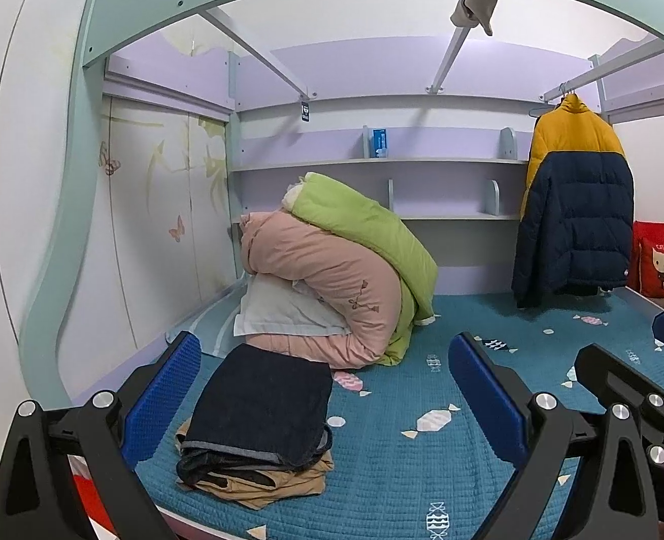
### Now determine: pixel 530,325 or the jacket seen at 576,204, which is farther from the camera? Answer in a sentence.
Pixel 530,325 is the more distant one.

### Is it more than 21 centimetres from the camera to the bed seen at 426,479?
yes

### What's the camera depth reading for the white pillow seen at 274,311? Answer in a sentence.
That's 90.0 centimetres.

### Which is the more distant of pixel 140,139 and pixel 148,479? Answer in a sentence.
Pixel 140,139 is the more distant one.

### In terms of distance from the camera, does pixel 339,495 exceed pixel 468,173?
no

